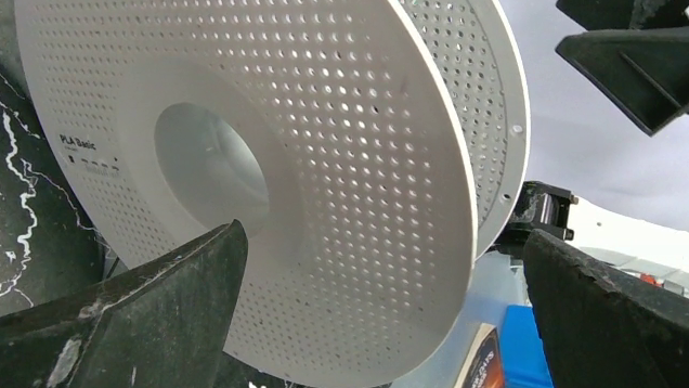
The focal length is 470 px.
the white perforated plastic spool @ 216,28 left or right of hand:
left
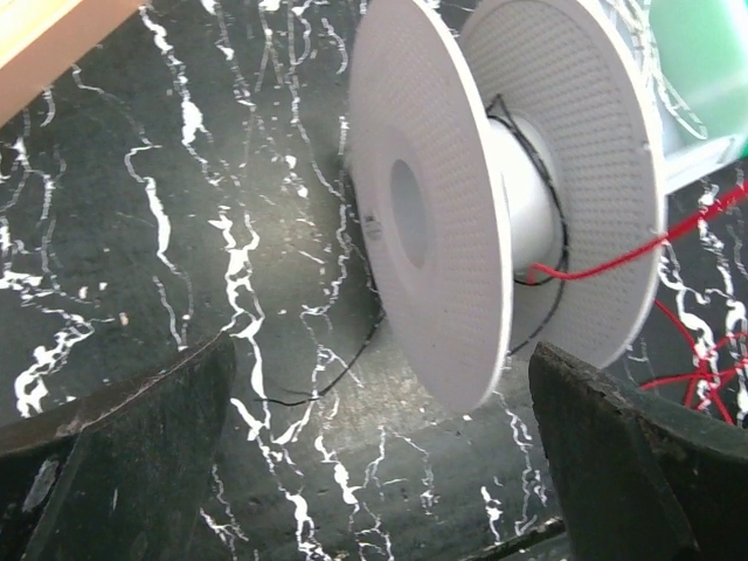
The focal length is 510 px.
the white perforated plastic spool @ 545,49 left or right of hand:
right
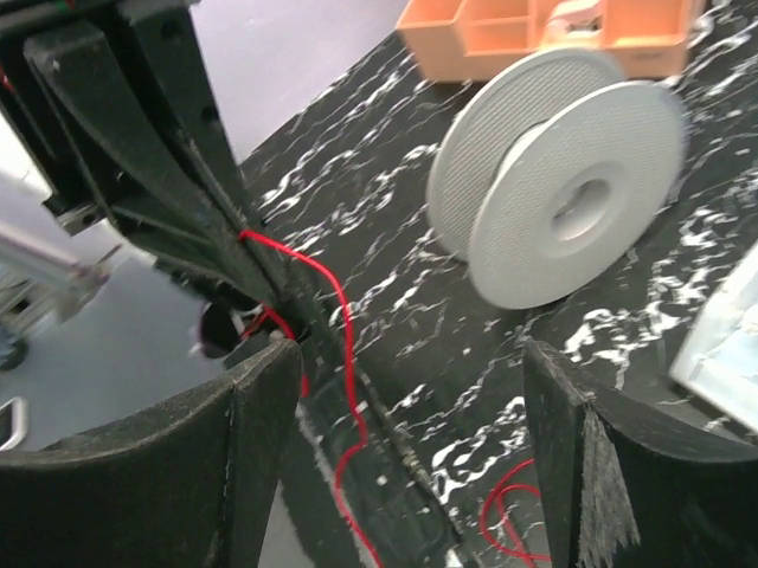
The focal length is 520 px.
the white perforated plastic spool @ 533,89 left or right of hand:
right
